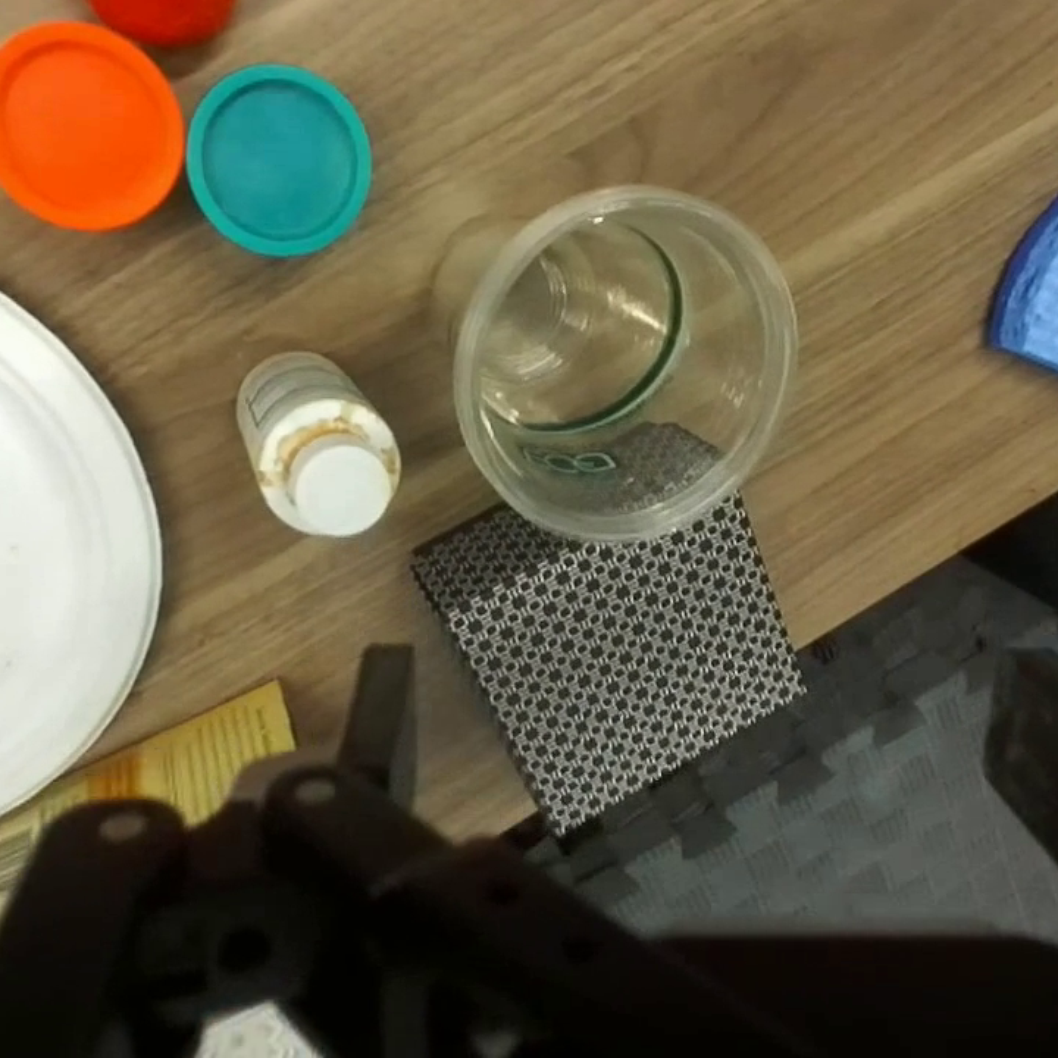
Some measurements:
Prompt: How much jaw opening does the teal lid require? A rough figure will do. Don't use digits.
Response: five centimetres

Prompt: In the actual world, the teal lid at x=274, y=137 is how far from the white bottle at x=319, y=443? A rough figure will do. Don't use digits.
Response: nine centimetres

